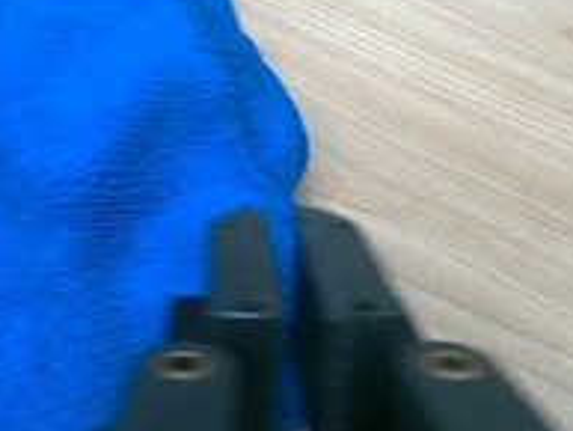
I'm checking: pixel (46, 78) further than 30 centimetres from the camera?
no
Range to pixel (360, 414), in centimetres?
Depth: 7.7 centimetres.
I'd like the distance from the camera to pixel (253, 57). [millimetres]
Its depth is about 191 millimetres.
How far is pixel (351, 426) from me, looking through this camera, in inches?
3.0 inches from the camera.
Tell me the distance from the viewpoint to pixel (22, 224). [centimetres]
The depth is 13.4 centimetres.
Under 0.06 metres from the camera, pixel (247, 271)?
no
